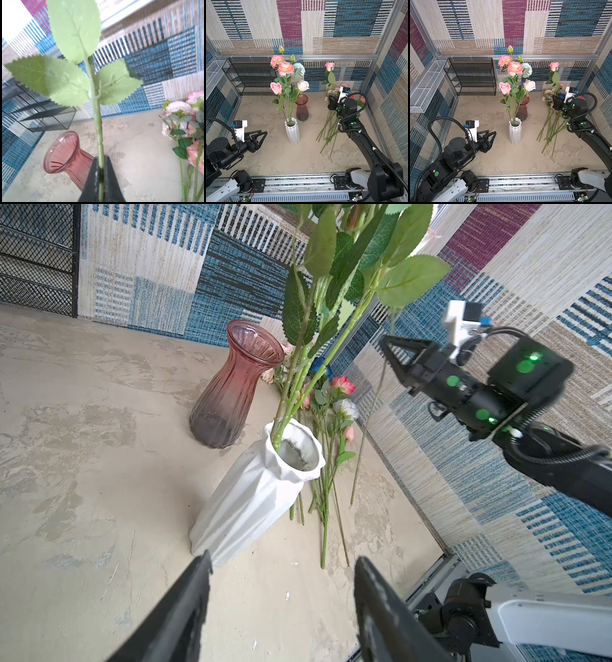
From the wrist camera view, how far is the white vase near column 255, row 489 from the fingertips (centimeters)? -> Estimated at 16.5 cm.
